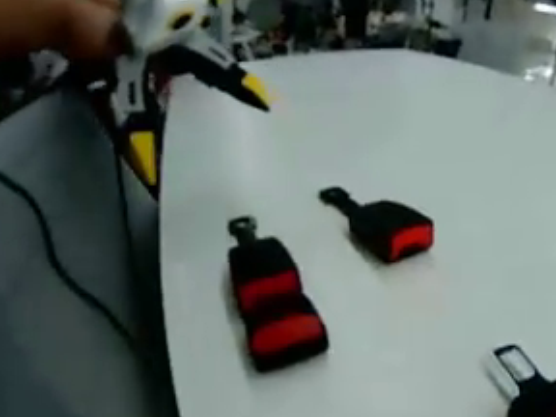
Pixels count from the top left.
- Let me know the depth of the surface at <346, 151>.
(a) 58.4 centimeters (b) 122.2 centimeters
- a
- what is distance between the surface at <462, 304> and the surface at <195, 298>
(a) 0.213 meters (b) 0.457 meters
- a
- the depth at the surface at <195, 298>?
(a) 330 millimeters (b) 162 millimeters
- a
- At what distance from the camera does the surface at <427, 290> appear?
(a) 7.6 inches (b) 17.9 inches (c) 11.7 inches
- c
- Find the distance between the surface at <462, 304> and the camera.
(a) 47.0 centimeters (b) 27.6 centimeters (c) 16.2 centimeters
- b
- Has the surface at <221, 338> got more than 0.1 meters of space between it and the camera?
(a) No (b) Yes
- b
